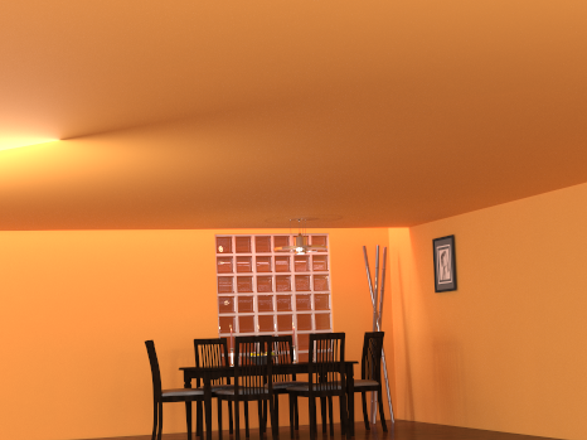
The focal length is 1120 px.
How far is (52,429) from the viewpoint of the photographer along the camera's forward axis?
914cm

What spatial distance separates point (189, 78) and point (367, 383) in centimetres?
513

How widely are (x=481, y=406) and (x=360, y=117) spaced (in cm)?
439

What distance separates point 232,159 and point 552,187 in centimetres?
271

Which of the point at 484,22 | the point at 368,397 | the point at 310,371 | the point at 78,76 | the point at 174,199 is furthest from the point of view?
the point at 368,397

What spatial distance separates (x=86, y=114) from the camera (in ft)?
15.2

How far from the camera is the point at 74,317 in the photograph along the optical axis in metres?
9.31

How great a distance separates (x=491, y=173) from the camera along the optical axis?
6.88 m

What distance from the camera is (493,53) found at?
3.97m

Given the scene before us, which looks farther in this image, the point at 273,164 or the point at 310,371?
the point at 310,371

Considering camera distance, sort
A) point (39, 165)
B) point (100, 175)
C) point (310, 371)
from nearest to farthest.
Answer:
point (39, 165) → point (100, 175) → point (310, 371)

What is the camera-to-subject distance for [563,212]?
25.4 feet

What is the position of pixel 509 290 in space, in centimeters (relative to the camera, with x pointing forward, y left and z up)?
(839, -161, -53)

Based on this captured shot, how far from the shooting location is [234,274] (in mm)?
9858

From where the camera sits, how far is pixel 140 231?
959cm

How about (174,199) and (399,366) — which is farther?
(399,366)

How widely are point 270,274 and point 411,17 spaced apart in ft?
21.7

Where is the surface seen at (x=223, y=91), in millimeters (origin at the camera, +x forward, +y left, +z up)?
(4339, 271, 493)

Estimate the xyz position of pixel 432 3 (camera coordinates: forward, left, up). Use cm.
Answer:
(335, -41, 63)

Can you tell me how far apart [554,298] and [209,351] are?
3.20 m

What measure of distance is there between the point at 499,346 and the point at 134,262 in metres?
3.16

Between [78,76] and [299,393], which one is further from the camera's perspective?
[299,393]

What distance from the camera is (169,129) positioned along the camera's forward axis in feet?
16.5
